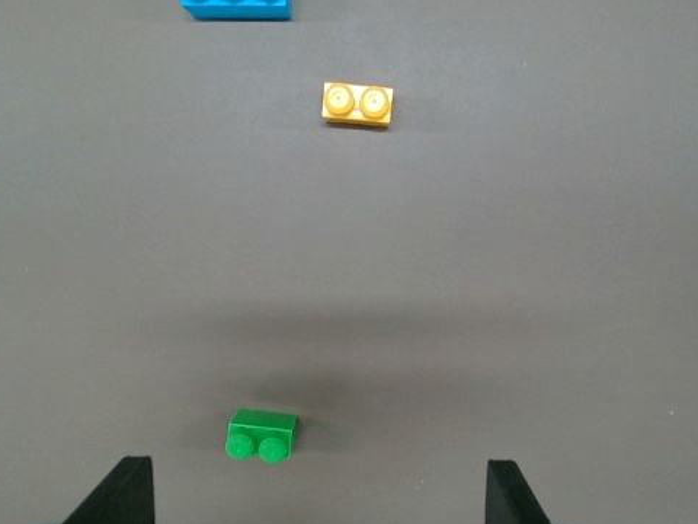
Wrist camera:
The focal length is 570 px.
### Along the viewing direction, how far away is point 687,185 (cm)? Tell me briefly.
Approximately 54.5 centimeters.

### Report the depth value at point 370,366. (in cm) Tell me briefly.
I'd say 57.7 centimeters.

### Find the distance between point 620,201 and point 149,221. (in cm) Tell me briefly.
About 46.5 centimeters apart.

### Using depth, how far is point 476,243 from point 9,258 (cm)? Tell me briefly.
It's about 46.8 centimeters.

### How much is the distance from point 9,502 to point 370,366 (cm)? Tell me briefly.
Straight line: 41.8 centimeters.

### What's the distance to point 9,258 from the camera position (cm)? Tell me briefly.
Estimated at 56.8 centimeters.

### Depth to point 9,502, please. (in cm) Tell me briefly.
Point 9,502 sits about 60.9 centimeters away.

